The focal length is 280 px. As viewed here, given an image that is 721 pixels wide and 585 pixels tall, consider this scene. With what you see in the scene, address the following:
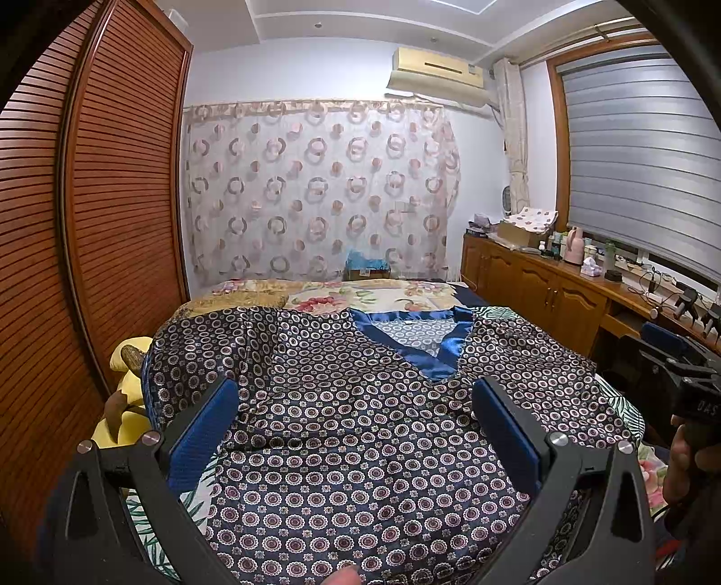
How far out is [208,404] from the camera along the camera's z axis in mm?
84

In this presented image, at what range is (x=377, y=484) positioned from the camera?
222 millimetres

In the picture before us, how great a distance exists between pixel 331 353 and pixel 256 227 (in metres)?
1.91

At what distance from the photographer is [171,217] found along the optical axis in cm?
105.4

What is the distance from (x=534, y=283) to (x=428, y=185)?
117.4 cm

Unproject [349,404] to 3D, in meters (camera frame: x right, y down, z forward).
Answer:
(-0.006, 0.123, 0.322)

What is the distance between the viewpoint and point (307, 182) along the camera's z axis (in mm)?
1998

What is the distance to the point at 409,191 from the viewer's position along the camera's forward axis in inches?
83.14

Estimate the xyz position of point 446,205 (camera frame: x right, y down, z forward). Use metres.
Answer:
(0.783, -0.826, 2.173)

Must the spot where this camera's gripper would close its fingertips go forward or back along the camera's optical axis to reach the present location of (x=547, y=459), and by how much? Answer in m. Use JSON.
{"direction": "back", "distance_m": 0.077}

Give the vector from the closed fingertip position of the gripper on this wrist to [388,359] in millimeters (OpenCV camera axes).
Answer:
(52, 51, 280)

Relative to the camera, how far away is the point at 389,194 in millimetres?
2111

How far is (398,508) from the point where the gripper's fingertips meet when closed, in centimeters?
16.6

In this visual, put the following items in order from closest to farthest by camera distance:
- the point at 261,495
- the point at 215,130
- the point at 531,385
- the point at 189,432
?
1. the point at 189,432
2. the point at 261,495
3. the point at 531,385
4. the point at 215,130

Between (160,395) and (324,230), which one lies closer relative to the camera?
(160,395)

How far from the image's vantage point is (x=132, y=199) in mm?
729

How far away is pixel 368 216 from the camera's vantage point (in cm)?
216.0

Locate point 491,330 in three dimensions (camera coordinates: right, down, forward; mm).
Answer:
(256, 51, 474)

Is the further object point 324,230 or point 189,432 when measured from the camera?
point 324,230

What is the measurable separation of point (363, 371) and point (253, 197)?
1993 millimetres

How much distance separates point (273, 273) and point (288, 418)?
2.03 m

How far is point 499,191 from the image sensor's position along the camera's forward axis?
2188 millimetres

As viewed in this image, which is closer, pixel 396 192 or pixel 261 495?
pixel 261 495

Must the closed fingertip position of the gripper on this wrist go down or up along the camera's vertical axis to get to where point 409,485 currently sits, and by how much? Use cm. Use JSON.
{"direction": "down", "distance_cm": 13.7}

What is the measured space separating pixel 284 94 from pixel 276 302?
2.08 m

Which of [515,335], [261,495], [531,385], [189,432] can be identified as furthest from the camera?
[515,335]

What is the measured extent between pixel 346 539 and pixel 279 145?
2.27m
